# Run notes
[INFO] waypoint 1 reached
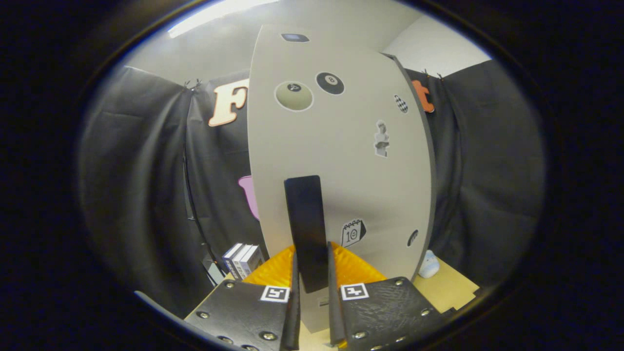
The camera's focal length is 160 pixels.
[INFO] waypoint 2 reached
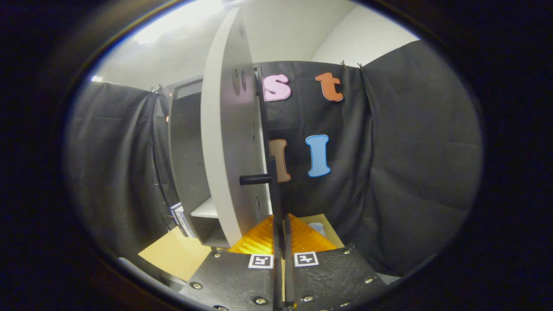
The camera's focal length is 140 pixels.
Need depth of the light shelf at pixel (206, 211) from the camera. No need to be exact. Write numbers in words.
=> Fifty-three centimetres.
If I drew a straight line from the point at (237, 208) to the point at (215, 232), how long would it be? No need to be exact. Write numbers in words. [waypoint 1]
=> Twenty-five centimetres.
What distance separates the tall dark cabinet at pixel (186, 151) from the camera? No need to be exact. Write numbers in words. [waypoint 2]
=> Fifty-four centimetres.
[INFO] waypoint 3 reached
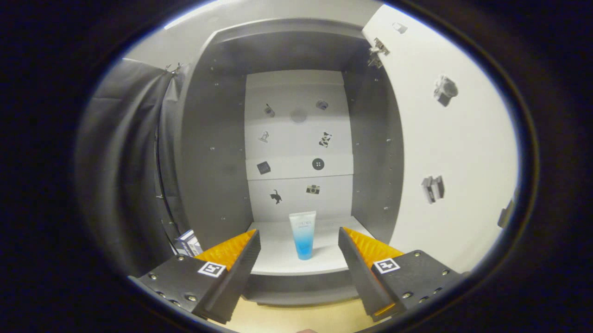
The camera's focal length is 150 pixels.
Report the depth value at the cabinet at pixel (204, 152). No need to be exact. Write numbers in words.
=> Twenty-four centimetres.
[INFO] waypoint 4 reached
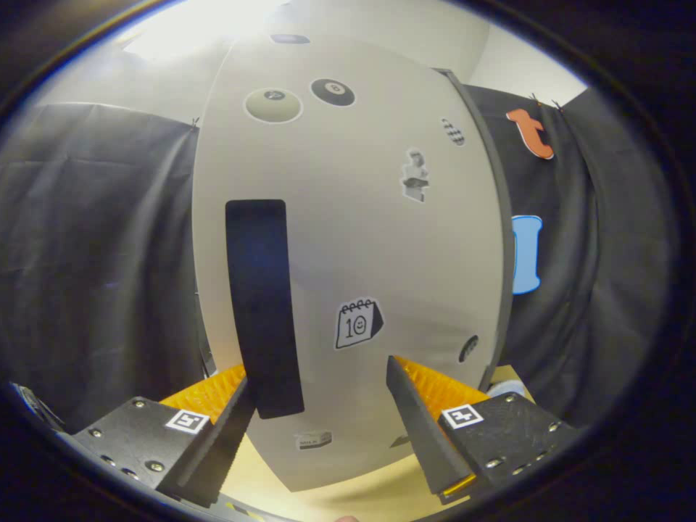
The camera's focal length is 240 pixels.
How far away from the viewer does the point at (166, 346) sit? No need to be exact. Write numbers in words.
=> Seventy-two centimetres.
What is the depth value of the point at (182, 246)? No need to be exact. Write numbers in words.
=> Eighty-two centimetres.
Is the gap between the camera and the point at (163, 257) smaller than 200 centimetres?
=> Yes.
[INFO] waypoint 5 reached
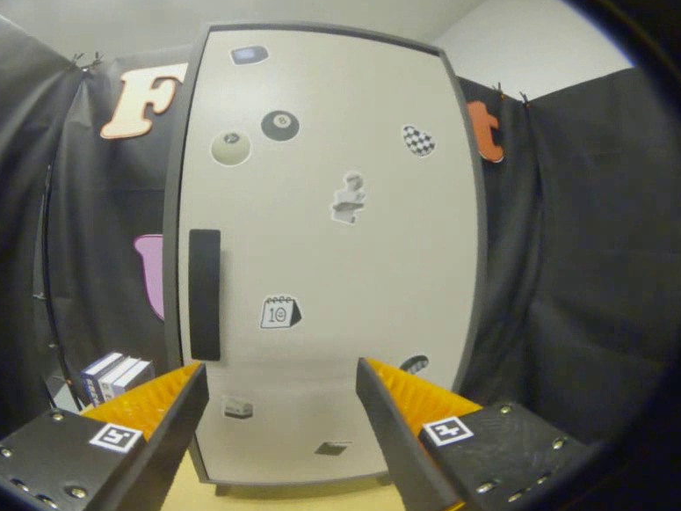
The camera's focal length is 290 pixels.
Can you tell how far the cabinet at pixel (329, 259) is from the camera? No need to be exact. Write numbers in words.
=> Thirty centimetres.
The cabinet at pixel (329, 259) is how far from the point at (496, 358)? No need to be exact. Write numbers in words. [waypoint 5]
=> One hundred ten centimetres.
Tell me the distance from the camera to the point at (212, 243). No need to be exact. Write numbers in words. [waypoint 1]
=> Seventy-six centimetres.
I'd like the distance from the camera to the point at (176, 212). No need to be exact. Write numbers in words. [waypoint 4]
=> Seventy-nine centimetres.
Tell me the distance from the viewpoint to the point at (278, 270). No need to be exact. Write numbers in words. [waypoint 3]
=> Twenty-four centimetres.
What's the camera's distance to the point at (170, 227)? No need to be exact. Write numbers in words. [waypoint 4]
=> Seventy-six centimetres.
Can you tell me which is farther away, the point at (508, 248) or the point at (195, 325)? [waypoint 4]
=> The point at (195, 325).
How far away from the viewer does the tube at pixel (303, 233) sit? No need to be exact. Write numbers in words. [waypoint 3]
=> Twenty-six centimetres.
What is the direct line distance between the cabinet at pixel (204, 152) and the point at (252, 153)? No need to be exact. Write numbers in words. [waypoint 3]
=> Twenty-four centimetres.
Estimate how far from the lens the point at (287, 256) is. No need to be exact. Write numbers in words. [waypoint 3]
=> Twenty-eight centimetres.
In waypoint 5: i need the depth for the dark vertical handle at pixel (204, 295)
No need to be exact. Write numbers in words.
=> Twenty-four centimetres.
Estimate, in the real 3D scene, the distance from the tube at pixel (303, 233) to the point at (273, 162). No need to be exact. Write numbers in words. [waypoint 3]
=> Twenty-nine centimetres.
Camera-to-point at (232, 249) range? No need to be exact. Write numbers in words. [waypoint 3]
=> Ten centimetres.
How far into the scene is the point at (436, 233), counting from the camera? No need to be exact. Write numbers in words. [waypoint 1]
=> Eighty-seven centimetres.
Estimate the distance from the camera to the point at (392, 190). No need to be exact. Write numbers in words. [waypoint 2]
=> Seventy-five centimetres.
